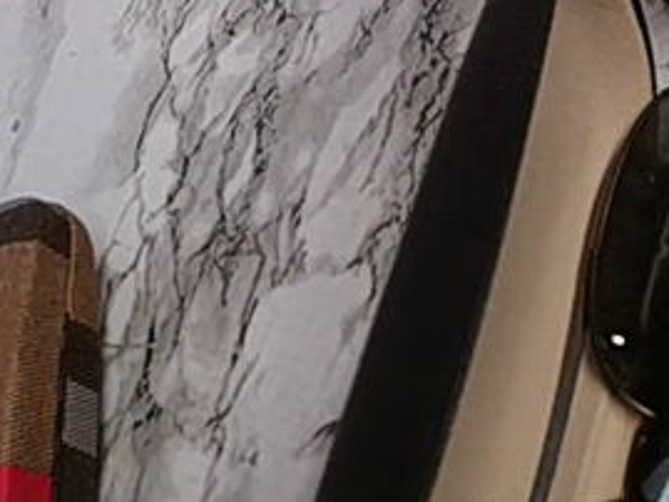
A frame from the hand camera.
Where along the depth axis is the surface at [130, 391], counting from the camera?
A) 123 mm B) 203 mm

B) 203 mm

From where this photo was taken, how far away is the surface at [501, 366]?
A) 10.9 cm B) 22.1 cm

A) 10.9 cm

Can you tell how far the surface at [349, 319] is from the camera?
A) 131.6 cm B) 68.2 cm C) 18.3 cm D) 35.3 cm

C) 18.3 cm

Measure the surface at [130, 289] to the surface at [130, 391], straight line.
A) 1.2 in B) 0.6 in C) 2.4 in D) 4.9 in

A) 1.2 in

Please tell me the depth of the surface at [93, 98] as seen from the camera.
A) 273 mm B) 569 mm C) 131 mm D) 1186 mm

A) 273 mm

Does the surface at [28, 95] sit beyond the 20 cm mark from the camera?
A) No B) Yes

B) Yes

